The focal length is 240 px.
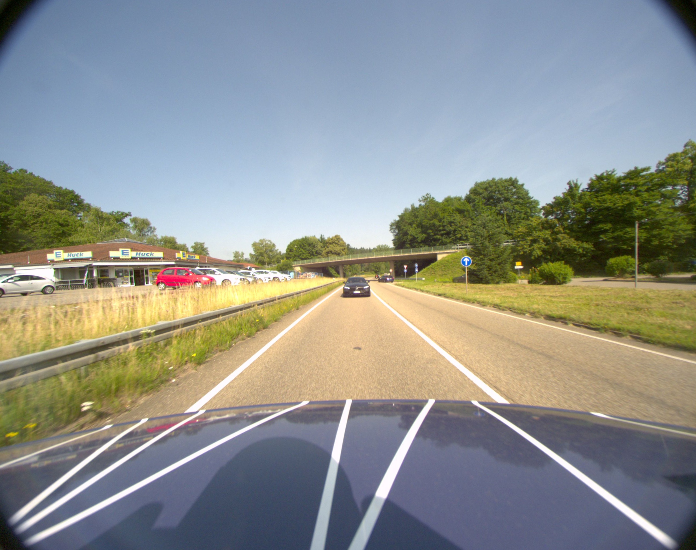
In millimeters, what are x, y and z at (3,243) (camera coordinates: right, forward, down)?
(-72449, 51258, -7181)

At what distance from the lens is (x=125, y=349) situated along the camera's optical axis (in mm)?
3611

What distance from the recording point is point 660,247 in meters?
30.3

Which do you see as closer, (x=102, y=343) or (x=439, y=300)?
(x=102, y=343)

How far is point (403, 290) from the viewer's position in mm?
23615

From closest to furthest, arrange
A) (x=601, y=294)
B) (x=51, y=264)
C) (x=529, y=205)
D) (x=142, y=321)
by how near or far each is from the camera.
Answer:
(x=142, y=321) → (x=601, y=294) → (x=51, y=264) → (x=529, y=205)

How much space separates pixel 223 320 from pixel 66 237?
8358 centimetres

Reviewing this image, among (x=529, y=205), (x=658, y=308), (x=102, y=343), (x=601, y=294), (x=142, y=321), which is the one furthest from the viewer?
(x=529, y=205)

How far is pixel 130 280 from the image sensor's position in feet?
99.0

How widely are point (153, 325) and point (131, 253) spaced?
3249 centimetres

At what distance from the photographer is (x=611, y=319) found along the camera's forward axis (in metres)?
7.08

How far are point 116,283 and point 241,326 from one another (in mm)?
33862

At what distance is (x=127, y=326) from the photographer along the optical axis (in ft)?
16.6

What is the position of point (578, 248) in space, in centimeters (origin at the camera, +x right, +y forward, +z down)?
(3071, 3281, -388)

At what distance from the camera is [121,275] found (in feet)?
97.4

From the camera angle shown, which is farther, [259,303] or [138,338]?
[259,303]

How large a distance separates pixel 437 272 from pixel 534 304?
1441 inches

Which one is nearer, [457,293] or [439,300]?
[439,300]

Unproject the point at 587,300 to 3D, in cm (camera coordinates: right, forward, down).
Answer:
(1029, 1054, 98)

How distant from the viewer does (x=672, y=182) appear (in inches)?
1154

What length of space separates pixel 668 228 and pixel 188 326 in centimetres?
4688

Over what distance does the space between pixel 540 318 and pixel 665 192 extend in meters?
40.0

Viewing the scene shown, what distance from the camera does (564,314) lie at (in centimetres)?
800
